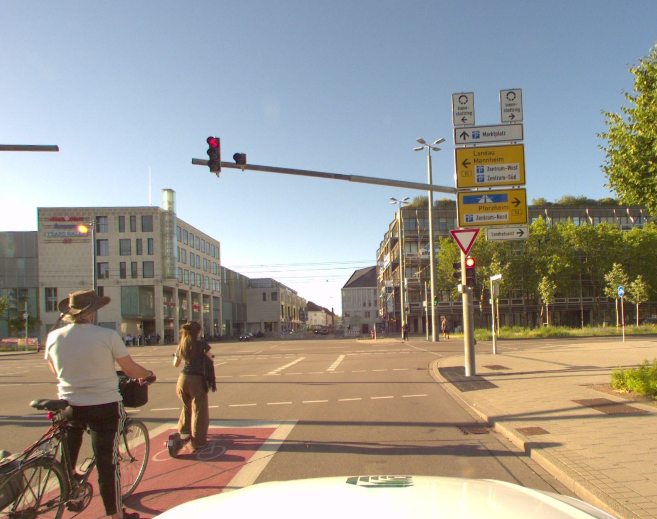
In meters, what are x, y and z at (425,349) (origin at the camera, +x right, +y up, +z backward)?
(5.53, -4.97, -21.93)

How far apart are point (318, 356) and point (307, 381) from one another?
9183mm

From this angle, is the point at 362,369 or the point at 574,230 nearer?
the point at 362,369

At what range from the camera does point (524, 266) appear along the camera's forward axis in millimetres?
53770

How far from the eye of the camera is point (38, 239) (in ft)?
219

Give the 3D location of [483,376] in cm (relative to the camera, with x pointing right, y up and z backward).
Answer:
(419, -307, -1010)

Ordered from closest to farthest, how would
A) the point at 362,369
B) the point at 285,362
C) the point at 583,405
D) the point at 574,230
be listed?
the point at 583,405, the point at 362,369, the point at 285,362, the point at 574,230

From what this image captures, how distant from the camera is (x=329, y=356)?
774 inches

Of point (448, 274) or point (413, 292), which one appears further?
point (413, 292)

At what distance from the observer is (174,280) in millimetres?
70255

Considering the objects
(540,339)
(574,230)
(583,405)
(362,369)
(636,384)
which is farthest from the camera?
(574,230)

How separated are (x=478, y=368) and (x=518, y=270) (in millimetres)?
51213

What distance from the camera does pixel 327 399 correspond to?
7.96 meters

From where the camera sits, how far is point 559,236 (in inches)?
2145

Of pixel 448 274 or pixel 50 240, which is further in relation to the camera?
pixel 50 240

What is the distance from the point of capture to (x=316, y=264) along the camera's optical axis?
34.9 meters

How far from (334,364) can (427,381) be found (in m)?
5.77

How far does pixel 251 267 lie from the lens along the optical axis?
35041 millimetres

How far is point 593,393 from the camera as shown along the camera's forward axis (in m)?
6.77

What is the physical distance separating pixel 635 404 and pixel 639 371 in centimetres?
114

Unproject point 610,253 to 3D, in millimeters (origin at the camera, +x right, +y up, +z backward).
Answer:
(40330, 1148, -54188)

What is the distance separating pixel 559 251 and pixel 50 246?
2969 inches

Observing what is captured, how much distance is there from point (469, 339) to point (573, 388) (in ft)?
71.0
